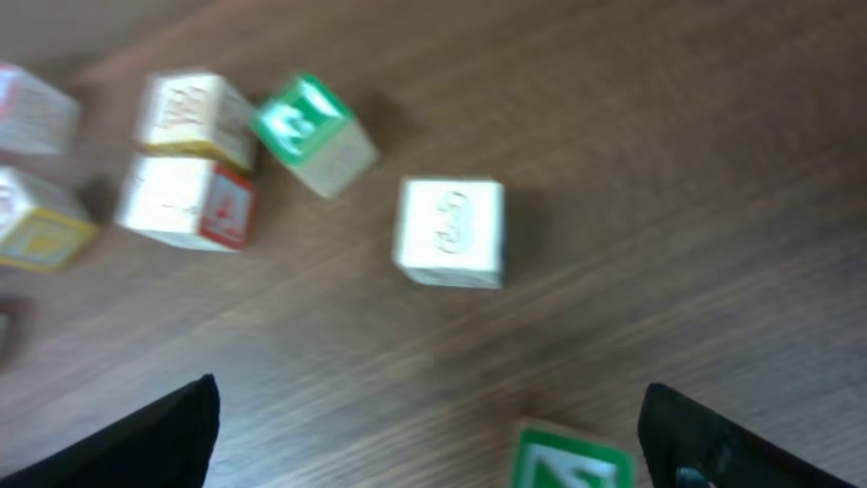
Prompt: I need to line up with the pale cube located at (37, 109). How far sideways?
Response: 194 mm left

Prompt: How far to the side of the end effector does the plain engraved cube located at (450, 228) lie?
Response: 7 mm right

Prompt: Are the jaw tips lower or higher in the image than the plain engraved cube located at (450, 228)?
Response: lower

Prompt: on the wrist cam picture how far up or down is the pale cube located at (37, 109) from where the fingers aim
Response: 42 mm up

